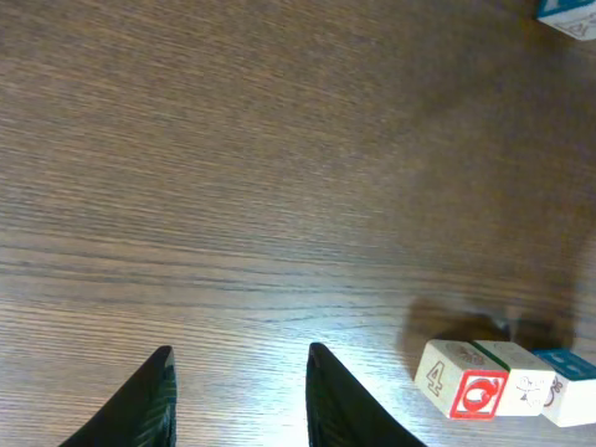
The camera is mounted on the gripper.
the pale block at pixel (532, 374) from gripper fingertips: 20.2 cm
the blue-topped block at pixel (568, 364) from gripper fingertips: 24.6 cm
